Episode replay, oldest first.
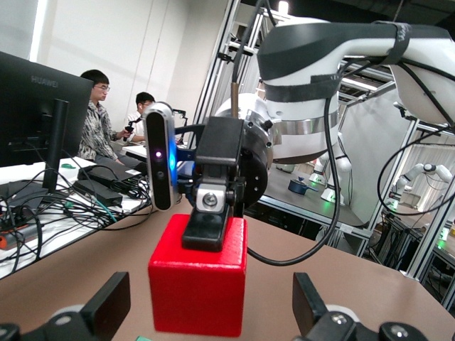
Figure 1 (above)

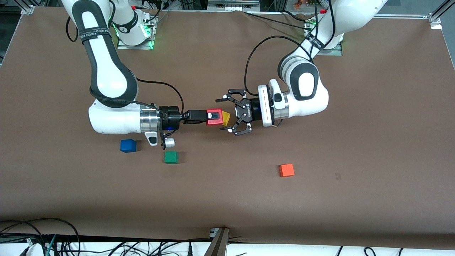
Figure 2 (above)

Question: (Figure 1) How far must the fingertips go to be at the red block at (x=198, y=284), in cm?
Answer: 1.8

